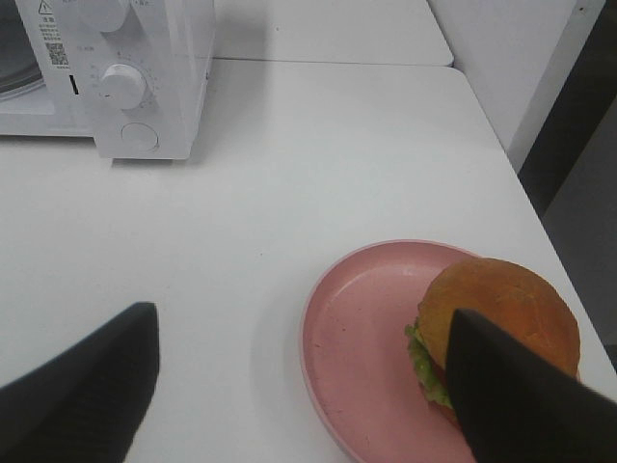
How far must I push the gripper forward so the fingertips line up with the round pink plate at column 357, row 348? approx. 8.0 inches
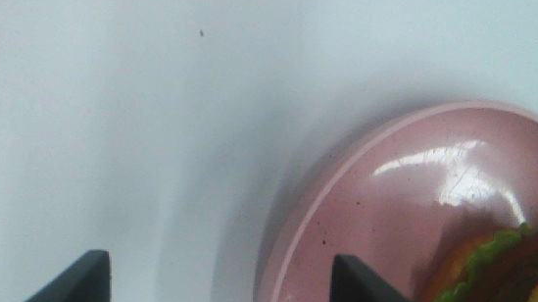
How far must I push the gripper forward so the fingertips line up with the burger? approx. 2.9 inches
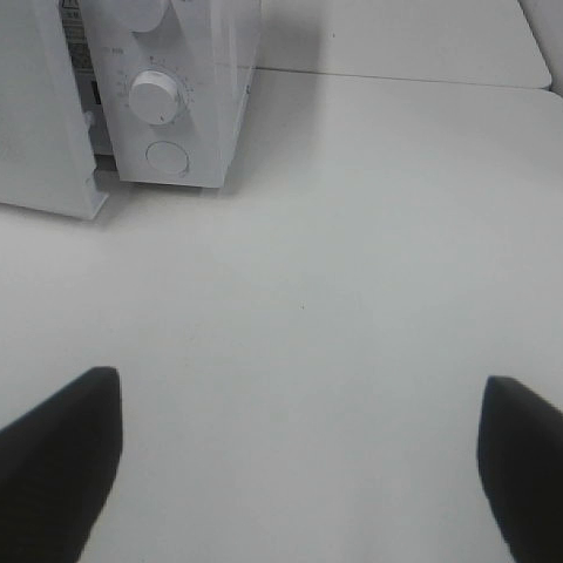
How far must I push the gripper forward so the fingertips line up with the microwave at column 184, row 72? approx. 14.2 inches
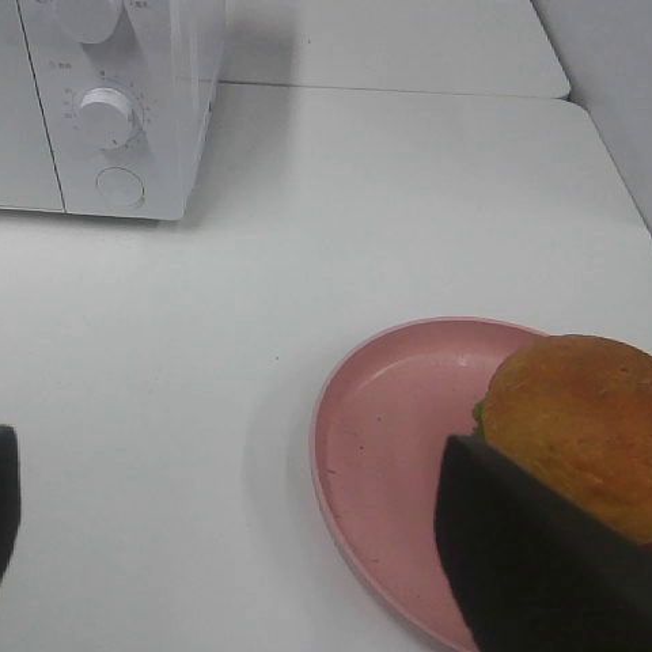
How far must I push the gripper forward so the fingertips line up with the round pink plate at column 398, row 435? approx. 9.6 inches
